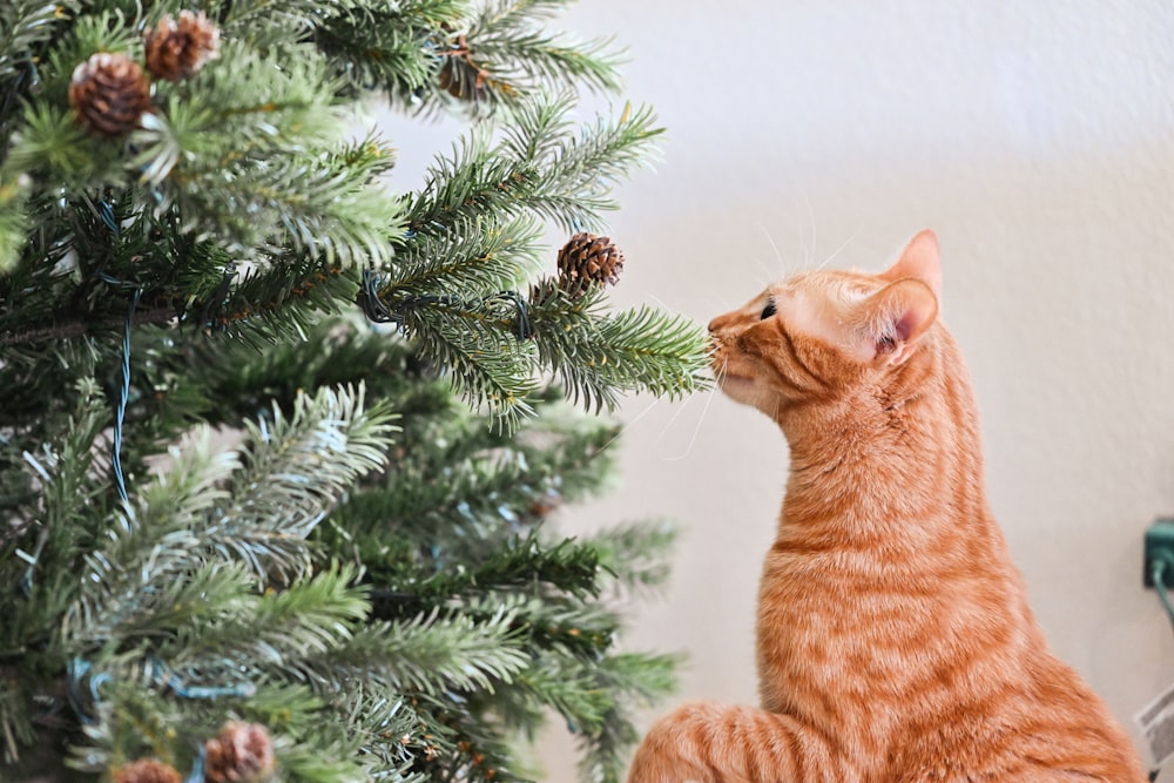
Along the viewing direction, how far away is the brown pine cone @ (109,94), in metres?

It's about 0.569 metres away.

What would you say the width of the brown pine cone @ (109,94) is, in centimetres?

Probably around 3.5 centimetres.

